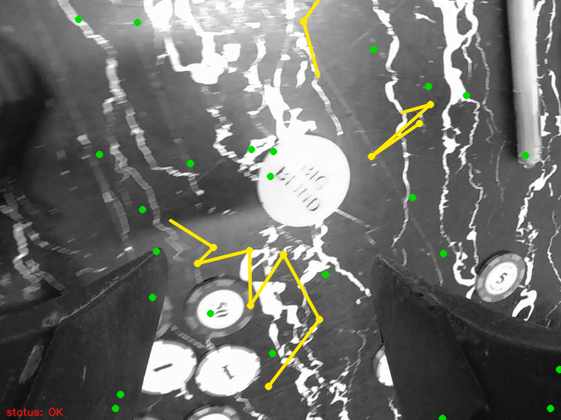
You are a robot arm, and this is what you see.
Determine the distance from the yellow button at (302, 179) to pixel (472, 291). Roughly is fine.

Roughly 163 mm in a straight line.

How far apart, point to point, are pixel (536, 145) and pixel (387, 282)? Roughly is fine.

About 168 mm.

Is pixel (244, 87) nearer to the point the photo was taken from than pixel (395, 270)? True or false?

false

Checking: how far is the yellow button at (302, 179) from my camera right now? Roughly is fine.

It's 208 mm away.

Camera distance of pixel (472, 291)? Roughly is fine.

The camera is 276 mm from pixel (472, 291).

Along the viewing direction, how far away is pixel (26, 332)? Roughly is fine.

Looks like 69 mm.

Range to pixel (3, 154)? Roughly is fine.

It's about 140 mm away.

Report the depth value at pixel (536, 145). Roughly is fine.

229 mm from the camera.

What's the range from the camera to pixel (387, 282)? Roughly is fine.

It's 127 mm away.

